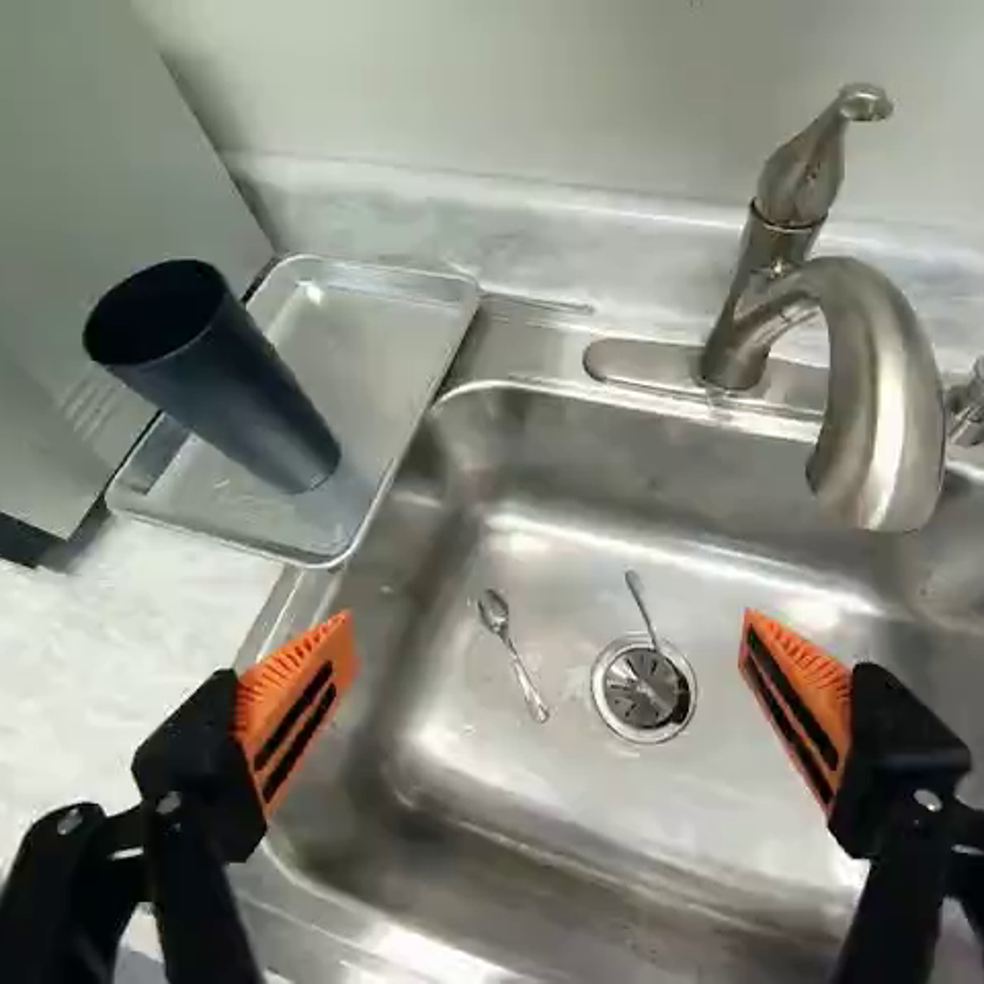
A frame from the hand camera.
> What's the spatial distance between the faucet at <874, 411> and the spoon at <515, 652> in millimeters? Reply in plain English.
Approximately 452mm.
> Where along the depth axis is the dark blue cup at <228, 392>, counting from the camera in millimeters? Reply in plain English.
308mm or so.
> Which is more close to camera, the faucet at <874, 411> or the spoon at <515, 652>? Reply in plain English.
The faucet is nearer the lens.
> Distance of the metal tray at <384, 331> relative to the dark blue cup at <228, 392> in millimeters? Reply in plain English.
226mm
> With the gripper opened to 60mm, will the dark blue cup at <228, 392> fit between the fingers? Reply YES or NO.
NO
